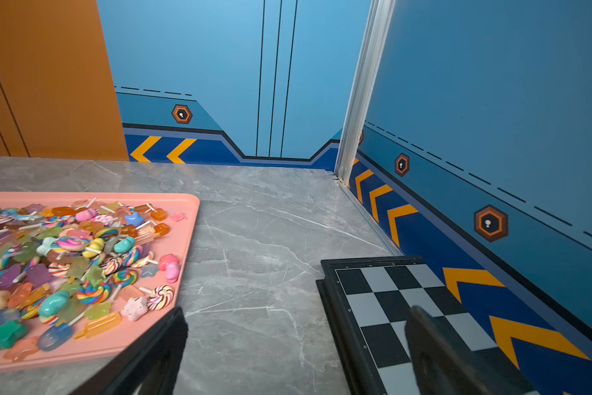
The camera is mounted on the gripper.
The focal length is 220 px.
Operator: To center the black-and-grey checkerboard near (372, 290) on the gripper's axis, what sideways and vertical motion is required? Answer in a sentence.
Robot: The in-plane displacement from the gripper axis to the black-and-grey checkerboard near (372, 290) amounts to 9.1 centimeters right and 13.2 centimeters down.
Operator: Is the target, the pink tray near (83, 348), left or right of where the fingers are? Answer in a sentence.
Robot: From the hand's current position, the pink tray near (83, 348) is to the left.
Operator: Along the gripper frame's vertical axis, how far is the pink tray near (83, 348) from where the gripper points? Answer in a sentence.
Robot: For the arm to point straight at the pink tray near (83, 348), its up/down shift in the gripper's own frame is 12.8 centimeters down.
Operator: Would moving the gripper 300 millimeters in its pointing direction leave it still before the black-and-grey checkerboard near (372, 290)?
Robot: No.
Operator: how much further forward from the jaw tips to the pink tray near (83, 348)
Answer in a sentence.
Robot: Moving straight along its axis, the tool tip reaches the level of the pink tray near (83, 348) after 6.1 centimeters.
